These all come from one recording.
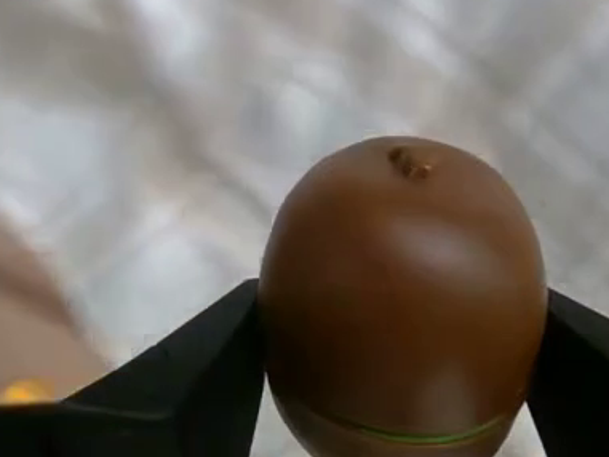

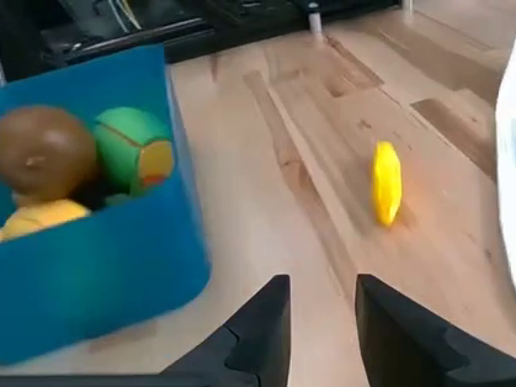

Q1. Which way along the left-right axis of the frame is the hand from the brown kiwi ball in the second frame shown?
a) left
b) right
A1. b

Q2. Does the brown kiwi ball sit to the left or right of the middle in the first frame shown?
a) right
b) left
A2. a

